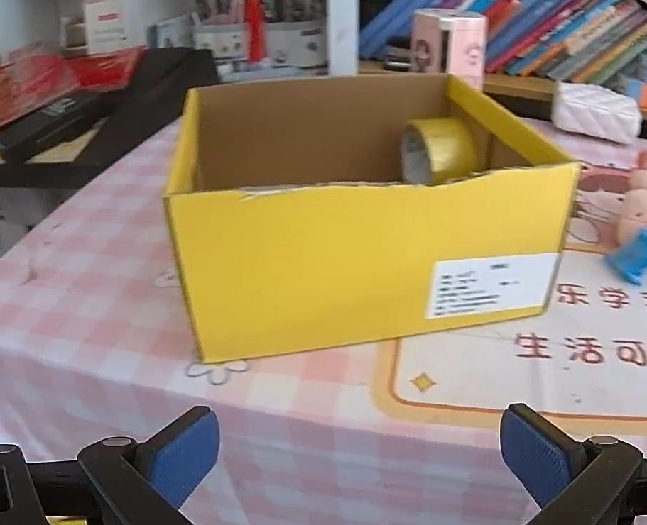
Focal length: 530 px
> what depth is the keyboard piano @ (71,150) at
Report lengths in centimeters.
About 62.0cm.
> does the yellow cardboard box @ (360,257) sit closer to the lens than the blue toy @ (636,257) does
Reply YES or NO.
YES.
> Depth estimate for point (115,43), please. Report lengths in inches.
About 35.4in.
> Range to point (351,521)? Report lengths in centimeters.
About 32.1cm.
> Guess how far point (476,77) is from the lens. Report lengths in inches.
About 21.5in.
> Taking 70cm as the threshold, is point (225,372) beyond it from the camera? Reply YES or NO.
NO.
